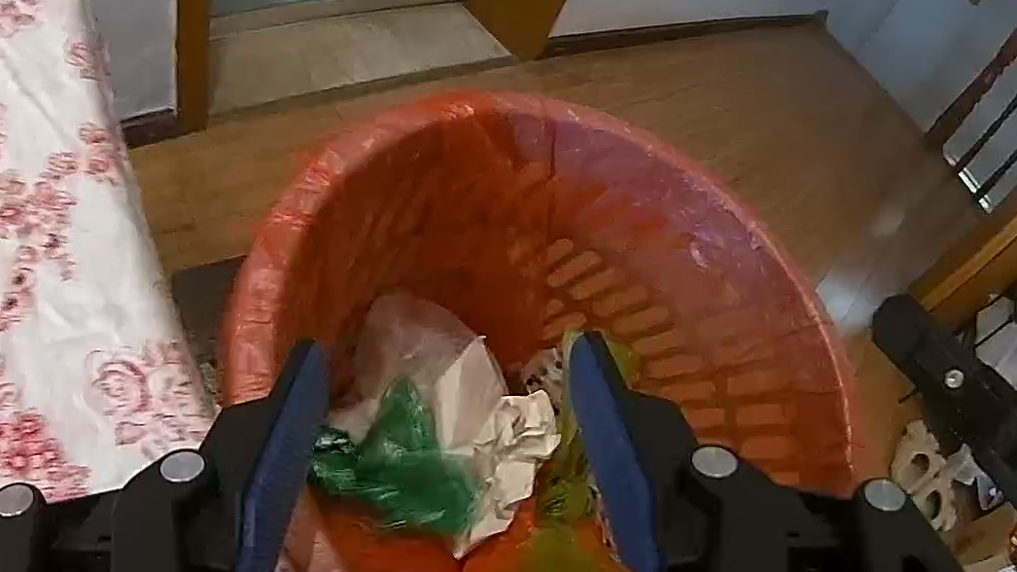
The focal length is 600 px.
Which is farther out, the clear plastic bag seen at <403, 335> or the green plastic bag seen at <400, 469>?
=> clear plastic bag
